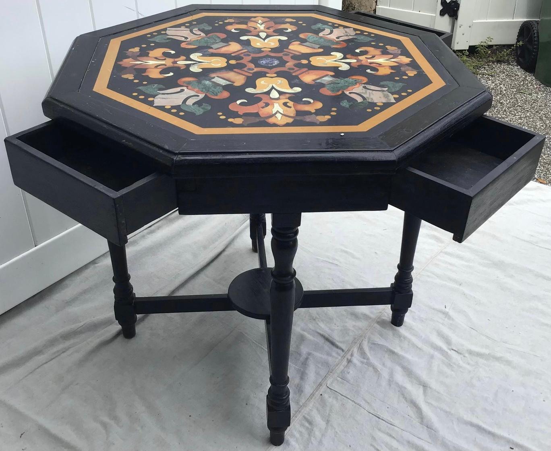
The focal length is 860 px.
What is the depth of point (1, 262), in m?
2.63
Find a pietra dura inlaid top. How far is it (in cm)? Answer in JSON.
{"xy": [265, 85], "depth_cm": 203.5}
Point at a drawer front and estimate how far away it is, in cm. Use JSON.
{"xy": [282, 194], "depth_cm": 181.9}
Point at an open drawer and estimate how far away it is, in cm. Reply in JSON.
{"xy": [90, 179], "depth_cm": 175.6}
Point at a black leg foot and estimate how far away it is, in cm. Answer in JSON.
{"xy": [281, 322], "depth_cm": 206.4}
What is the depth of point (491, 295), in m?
2.77
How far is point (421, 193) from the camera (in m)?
1.79
